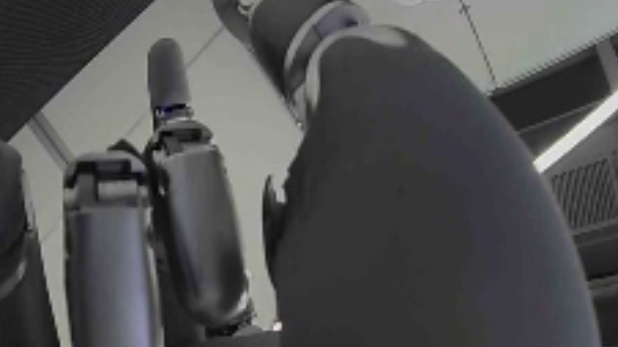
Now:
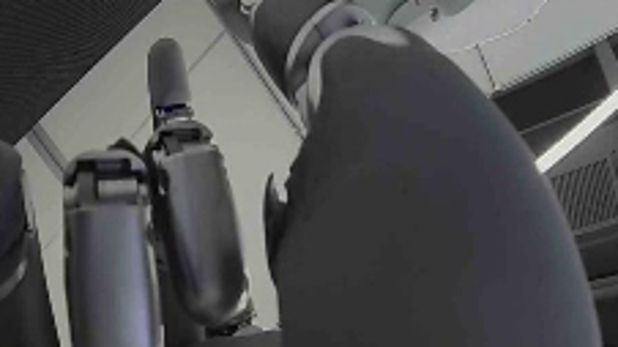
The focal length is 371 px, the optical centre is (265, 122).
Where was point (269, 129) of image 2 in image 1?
[274, 119]
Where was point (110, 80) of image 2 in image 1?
[117, 65]
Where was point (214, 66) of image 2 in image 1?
[217, 57]
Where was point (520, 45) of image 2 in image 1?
[522, 42]
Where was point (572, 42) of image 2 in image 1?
[573, 41]
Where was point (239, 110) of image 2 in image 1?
[241, 101]
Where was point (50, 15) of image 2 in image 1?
[56, 1]
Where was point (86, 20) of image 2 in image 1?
[91, 8]
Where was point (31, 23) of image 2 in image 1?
[37, 9]
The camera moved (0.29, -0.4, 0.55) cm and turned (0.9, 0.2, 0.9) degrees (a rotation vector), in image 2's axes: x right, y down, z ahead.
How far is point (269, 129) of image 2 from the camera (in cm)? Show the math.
In image 1: (274, 119)
Lens distortion: small
Without the rotation = (274, 119) rotated by (-0.9, -0.2, -0.9) degrees = (273, 125)
Shift in x = 273 - 269 = 4 px, too small to triangulate
Estimated depth ≈ 148.1 cm
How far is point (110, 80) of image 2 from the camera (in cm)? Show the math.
In image 1: (117, 65)
Lens distortion: too large to triangulate
Estimated depth ≈ 130.5 cm
